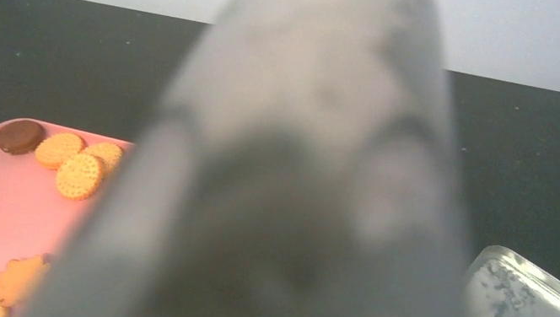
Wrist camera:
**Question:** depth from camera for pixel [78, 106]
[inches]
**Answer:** 17.7 inches, roughly.

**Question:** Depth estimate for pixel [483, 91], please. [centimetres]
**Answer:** About 53.3 centimetres from the camera.

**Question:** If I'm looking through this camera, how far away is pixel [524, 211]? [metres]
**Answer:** Close to 0.389 metres.

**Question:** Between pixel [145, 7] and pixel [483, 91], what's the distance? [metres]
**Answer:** The distance is about 0.582 metres.

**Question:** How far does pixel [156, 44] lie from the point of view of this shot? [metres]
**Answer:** 0.562 metres or so.

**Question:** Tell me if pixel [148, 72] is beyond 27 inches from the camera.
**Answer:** No.

